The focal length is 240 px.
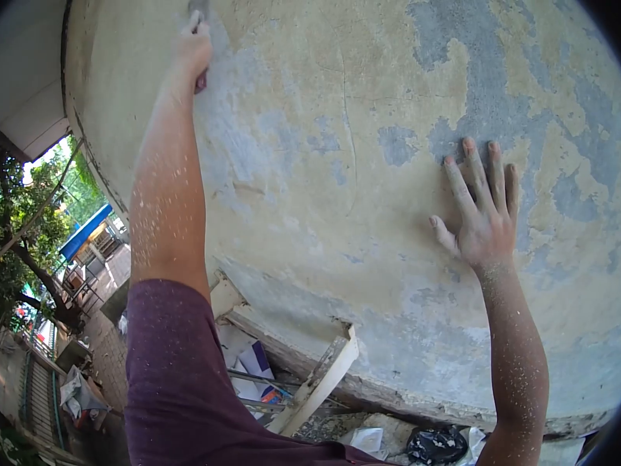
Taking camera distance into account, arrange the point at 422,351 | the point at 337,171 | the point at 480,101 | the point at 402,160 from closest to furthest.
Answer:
the point at 480,101 → the point at 402,160 → the point at 337,171 → the point at 422,351

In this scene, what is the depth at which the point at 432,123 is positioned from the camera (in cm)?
21.6

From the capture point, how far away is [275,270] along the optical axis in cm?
65.5

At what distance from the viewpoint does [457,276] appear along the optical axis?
0.32 metres

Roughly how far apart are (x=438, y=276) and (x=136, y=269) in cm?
40.4

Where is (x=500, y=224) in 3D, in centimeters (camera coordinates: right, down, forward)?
(21.5, -1.0, 20.6)

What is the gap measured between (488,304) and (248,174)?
453mm

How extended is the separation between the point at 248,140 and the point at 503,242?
16.30 inches

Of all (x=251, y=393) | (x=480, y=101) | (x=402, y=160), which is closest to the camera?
(x=480, y=101)

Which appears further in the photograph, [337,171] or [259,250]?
[259,250]

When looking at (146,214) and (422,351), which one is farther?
(422,351)

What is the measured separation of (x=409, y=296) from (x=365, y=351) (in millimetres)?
425

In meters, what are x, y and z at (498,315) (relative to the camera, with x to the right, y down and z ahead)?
(0.227, 0.096, 0.206)

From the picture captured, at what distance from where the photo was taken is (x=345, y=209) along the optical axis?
36.6 cm

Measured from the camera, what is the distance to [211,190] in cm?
56.0

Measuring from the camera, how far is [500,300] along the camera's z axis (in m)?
0.21

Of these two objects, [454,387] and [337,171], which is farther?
[454,387]

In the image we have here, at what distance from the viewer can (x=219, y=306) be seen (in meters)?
0.97

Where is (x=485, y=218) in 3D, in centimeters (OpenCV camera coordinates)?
(19.4, -1.6, 21.1)

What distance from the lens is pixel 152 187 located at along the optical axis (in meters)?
0.18

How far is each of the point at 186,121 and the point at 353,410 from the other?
228.5 centimetres

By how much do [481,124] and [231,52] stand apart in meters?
0.35

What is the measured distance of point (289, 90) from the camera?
279mm
